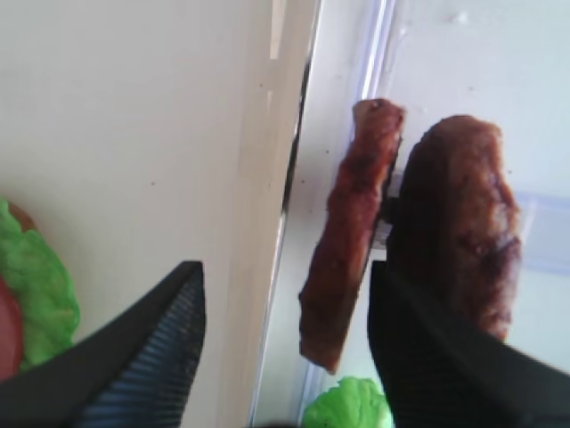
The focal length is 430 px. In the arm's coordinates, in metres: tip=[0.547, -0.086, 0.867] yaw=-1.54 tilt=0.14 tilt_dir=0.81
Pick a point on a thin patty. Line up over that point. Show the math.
Thin patty: at (349, 228)
Going straight down, the gripper lands at: (302, 209)
Offset right in the image ~ 0.016 m
Offset up in the image ~ 0.023 m (measured parallel to the ground, though from here the point appears below the landing spot)
Image right, in the arm's axes = (cos(yaw), sin(yaw)) = (cos(-1.54), sin(-1.54)) = (0.031, -1.000)
Image up, in the arm's axes = (-sin(yaw), cos(yaw)) = (1.000, 0.031)
Move = offset right * image right + offset up * image up = 0.016 * (0.031, -1.000) + 0.023 * (1.000, 0.031) = (0.023, -0.015) m
New position = tip + move = (0.547, -0.086) + (0.023, -0.015) = (0.570, -0.101) m
Distance to move = sqrt(0.023**2 + (-0.015)**2) = 0.027 m
Already lined up (within 0.02 m)? 0.027 >= 0.02, so no
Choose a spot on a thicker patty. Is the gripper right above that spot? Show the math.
Thicker patty: at (463, 223)
Going straight down, the gripper lands at: (302, 209)
Offset right in the image ~ 0.043 m
Offset up in the image ~ 0.025 m (measured parallel to the ground, though from here the point appears below the landing spot)
Image right, in the arm's axes = (cos(yaw), sin(yaw)) = (cos(-1.54), sin(-1.54)) = (0.031, -1.000)
Image up, in the arm's axes = (-sin(yaw), cos(yaw)) = (1.000, 0.031)
Move = offset right * image right + offset up * image up = 0.043 * (0.031, -1.000) + 0.025 * (1.000, 0.031) = (0.026, -0.042) m
New position = tip + move = (0.547, -0.086) + (0.026, -0.042) = (0.573, -0.128) m
Distance to move = sqrt(0.026**2 + (-0.042)**2) = 0.049 m
Lined up (within 0.02 m)? 0.049 >= 0.02, so no
